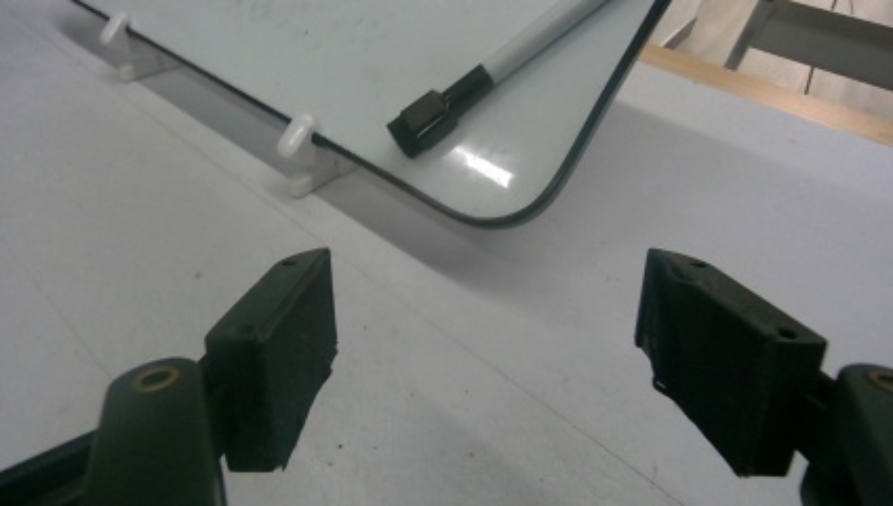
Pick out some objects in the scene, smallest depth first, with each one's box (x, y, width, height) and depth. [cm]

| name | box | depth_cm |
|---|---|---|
| white board eraser wand | [388, 0, 219, 158] | 17.9 |
| white glass board | [82, 0, 586, 226] | 21.2 |
| white plastic hook | [99, 13, 78, 69] | 27.3 |

